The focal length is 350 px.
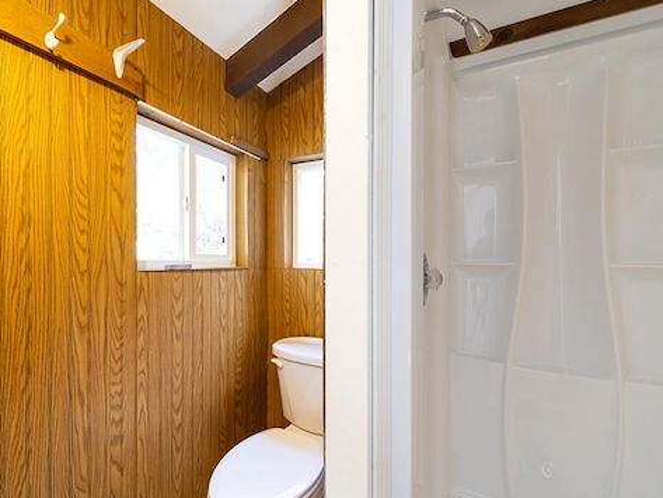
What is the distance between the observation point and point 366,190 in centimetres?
51

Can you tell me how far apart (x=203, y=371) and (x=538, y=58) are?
1739mm

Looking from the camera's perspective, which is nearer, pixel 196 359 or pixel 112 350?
pixel 112 350

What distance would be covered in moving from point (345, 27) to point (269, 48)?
1105mm

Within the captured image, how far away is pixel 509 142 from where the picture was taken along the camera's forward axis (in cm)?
134

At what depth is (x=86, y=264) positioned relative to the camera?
3.36ft

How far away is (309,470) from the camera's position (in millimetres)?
1203

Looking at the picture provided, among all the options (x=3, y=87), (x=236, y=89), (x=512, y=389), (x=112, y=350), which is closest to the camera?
(x=3, y=87)

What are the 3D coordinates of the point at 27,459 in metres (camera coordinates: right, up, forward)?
(-0.81, -0.56, 0.86)

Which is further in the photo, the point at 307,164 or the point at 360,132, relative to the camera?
the point at 307,164

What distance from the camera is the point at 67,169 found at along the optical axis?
3.24 feet

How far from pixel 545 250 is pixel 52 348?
1.59 meters

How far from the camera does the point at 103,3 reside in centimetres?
110

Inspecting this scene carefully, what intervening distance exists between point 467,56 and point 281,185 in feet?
3.29

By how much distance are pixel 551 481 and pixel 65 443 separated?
5.15 ft

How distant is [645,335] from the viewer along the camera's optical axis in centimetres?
117

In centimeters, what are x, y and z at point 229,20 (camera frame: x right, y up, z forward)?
(-42, 91, 144)

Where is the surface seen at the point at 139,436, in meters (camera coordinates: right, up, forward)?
(-0.68, -0.67, 1.18)

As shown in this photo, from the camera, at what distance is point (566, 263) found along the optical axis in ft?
4.14

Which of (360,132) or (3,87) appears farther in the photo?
(3,87)

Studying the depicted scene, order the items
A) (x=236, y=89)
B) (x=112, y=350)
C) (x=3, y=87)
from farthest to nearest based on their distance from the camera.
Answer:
(x=236, y=89) > (x=112, y=350) > (x=3, y=87)

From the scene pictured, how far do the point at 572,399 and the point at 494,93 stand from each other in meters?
1.10

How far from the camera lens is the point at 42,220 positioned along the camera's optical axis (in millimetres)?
919
